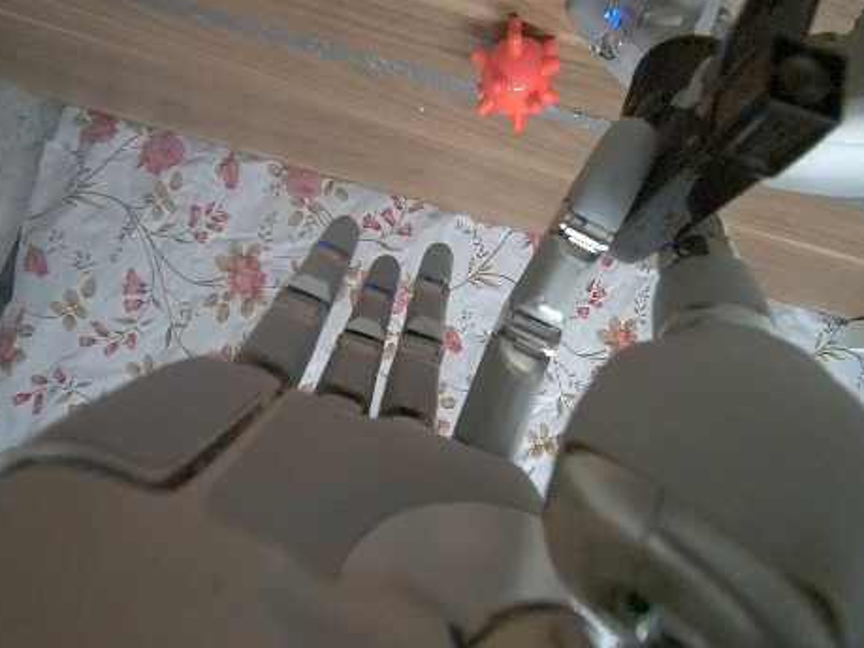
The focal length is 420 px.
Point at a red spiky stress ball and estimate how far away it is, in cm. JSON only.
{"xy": [516, 70], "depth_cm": 29.4}
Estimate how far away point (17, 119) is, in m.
0.602
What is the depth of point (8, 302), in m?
0.578
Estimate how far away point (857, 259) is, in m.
0.503
